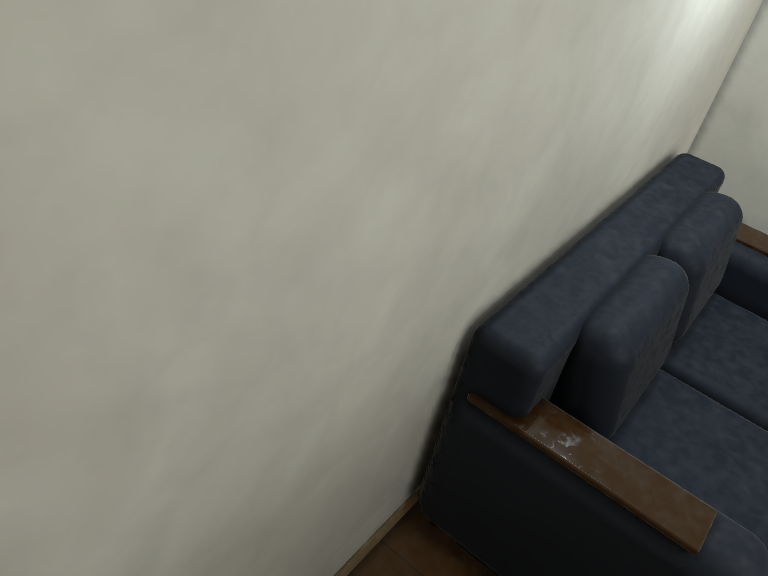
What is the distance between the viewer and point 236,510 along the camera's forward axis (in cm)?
129.8

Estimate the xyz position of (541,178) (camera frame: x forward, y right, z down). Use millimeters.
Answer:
(1735, 395, -275)

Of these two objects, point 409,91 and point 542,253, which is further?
point 542,253

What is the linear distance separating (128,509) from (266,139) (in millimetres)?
575

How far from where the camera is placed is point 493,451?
194.5 centimetres

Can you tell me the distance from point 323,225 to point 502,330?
3.085 ft

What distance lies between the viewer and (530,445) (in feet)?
6.17

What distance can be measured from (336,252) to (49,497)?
0.52m

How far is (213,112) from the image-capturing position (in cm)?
73.6

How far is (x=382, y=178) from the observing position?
1096mm

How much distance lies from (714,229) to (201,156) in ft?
7.28

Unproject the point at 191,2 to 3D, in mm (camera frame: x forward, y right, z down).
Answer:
(643, -179, -266)

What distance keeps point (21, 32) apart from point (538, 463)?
1.65 meters

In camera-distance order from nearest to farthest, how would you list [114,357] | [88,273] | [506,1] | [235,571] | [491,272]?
[88,273]
[114,357]
[506,1]
[235,571]
[491,272]

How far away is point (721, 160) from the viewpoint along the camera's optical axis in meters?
3.22

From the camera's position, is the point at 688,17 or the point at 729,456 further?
the point at 729,456

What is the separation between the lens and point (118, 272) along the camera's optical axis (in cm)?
74.4

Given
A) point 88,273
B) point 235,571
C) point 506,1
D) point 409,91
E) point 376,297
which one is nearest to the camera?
point 88,273

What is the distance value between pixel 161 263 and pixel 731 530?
160.9 cm

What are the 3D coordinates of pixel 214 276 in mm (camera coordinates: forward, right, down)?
(881, -216, -15)

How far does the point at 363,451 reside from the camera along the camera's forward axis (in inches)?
67.64

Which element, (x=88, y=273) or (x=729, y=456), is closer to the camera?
(x=88, y=273)

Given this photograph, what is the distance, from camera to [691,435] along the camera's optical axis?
2.26 m
